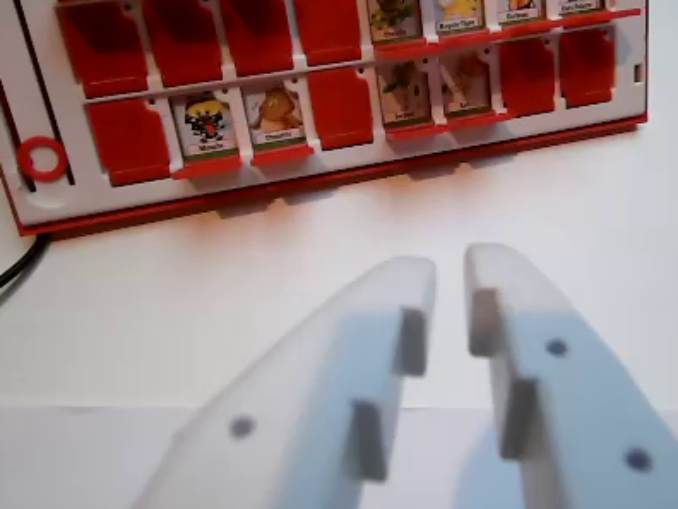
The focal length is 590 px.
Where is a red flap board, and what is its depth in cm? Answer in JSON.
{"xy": [129, 136], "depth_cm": 26.1}
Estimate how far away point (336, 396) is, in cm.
7.2
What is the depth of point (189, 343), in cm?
25.1
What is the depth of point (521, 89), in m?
0.294
